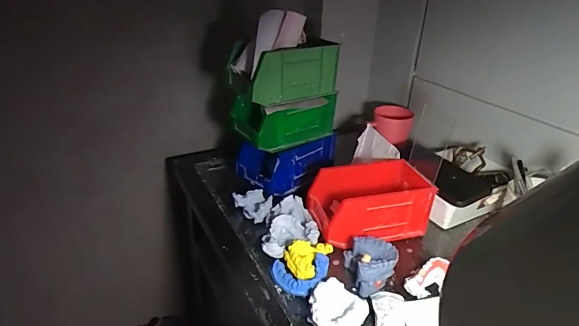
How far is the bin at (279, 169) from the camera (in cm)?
72.6
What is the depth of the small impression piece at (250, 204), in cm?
64.3
